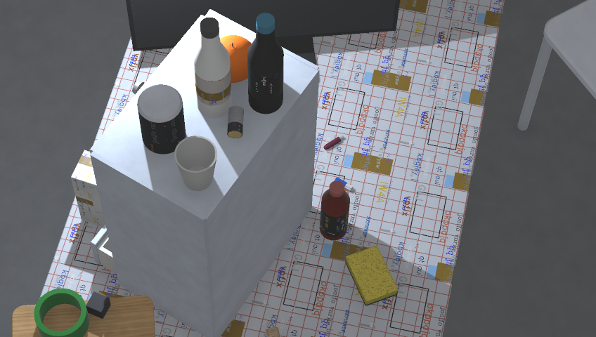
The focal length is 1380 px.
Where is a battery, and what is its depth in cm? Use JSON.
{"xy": [235, 122], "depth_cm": 233.0}
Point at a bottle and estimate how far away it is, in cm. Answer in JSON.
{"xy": [265, 67], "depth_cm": 224.9}
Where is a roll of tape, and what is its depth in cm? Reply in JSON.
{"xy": [55, 300], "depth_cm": 255.5}
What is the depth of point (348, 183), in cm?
288.5
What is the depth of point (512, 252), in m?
3.62
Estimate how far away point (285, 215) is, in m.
2.70
